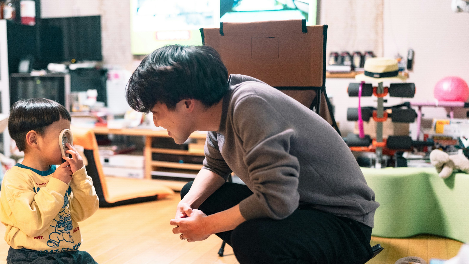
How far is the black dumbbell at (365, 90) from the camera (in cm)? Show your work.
Opposite edges: (347, 89), (372, 89)
Physical span ≈ 14.0 cm
Span in the image = 372 − 347 = 25 px
Focal length ≈ 440 px
Depth = focal length × physical span / span in the image = 440 × 14.0 / 25 = 246.4 cm
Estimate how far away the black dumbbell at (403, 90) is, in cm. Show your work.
Opposite edges: (388, 90), (415, 90)
Physical span ≈ 14.2 cm
Span in the image = 415 − 388 = 27 px
Depth = focal length × physical span / span in the image = 440 × 14.2 / 27 = 231.4 cm
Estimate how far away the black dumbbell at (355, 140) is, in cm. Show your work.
Opposite edges: (344, 140), (371, 139)
Physical span ≈ 16.4 cm
Span in the image = √((371 − 344)² + (140 − 139)²) = 27 px
Depth = focal length × physical span / span in the image = 440 × 16.4 / 27 = 267.3 cm
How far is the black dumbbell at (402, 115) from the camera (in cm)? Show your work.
Opposite edges: (391, 115), (416, 115)
Physical span ≈ 14.0 cm
Span in the image = 416 − 391 = 25 px
Depth = focal length × physical span / span in the image = 440 × 14.0 / 25 = 246.4 cm
